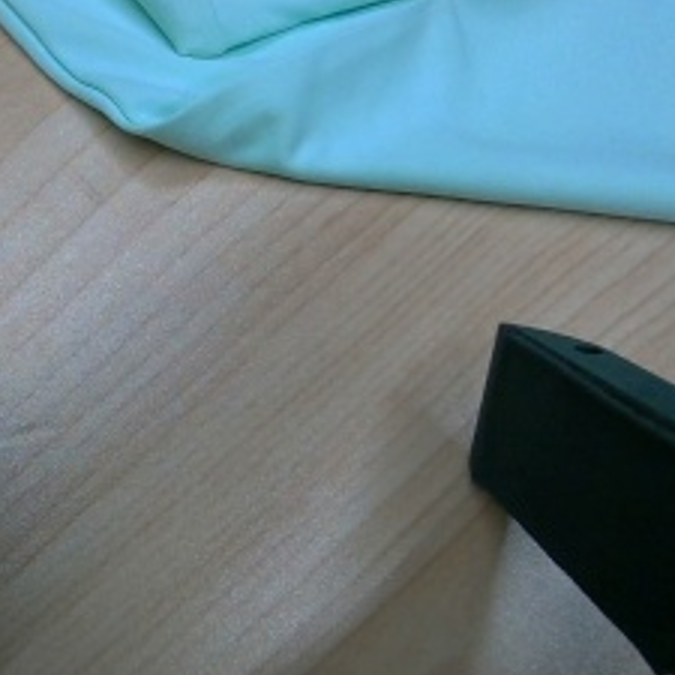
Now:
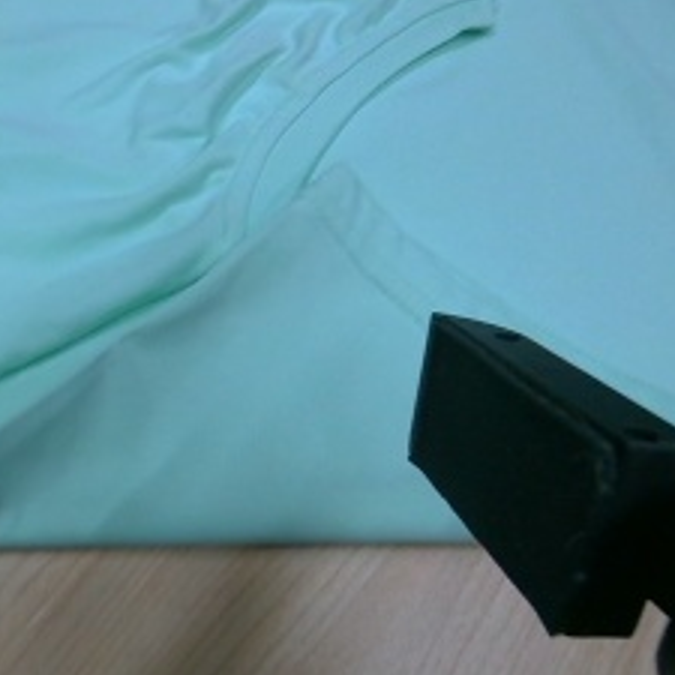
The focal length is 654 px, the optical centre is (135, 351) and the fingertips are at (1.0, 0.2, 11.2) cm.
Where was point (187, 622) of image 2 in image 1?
[522, 277]
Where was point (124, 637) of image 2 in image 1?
[448, 282]
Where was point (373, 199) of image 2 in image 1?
out of view
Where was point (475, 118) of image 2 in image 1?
out of view
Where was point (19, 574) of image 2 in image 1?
[324, 208]
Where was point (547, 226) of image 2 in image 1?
out of view
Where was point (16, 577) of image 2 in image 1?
[321, 210]
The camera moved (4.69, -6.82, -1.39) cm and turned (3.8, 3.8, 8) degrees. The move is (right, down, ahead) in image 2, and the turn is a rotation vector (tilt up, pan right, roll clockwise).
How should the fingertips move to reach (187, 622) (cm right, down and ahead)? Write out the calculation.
Same point in image 1: (522, 277)
Lens distortion: small
Without the rotation = (522, 277) rotated by (-3.8, -3.8, -8) degrees = (453, 275)
Parallax in y = 275 - 622 = -347 px
Pixels from centre = 275 - 351 = -76 px
Depth = (focal length * move down - pixels from centre * move ahead) / parallax = (654 * (-6.82) - (-76) * (-1.39)) / (-347) = (-4460.28 - 105.64) / (-347) = -4565.92 / (-347) = 13.2 cm
Right of the camera = (x - centre x) * depth / focal length = (187 - 135) * 13.2 / 654 = 1.0 cm
Down from the camera = (y - centre y) * depth / focal length = (622 - 351) * 13.2 / 654 = 5.5 cm
Offset = (right, down, depth) - fingertips = (1.0, 5.5, 13.2) - (1.0, 0.2, 11.2) = (0.0, 5.3, 2.0) cm
Would the fingertips close on that exact spot? no
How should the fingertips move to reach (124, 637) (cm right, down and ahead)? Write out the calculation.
Same point in image 1: (448, 282)
Lens distortion: small
Without the rotation = (448, 282) rotated by (-3.8, -3.8, -8) degrees = (385, 288)
Parallax in y = 288 - 637 = -349 px
Pixels from centre = 288 - 351 = -63 px
Depth = (focal length * move down - pixels from centre * move ahead) / parallax = (654 * (-6.82) - (-63) * (-1.39)) / (-349) = (-4460.28 - 87.57) / (-349) = -4547.85 / (-349) = 13.0 cm
Right of the camera = (x - centre x) * depth / focal length = (124 - 135) * 13.0 / 654 = -0.2 cm
Down from the camera = (y - centre y) * depth / focal length = (637 - 351) * 13.0 / 654 = 5.7 cm
Offset = (right, down, depth) - fingertips = (-0.2, 5.7, 13.0) - (1.0, 0.2, 11.2) = (-1.2, 5.5, 1.8) cm
Would the fingertips close on that exact spot? no
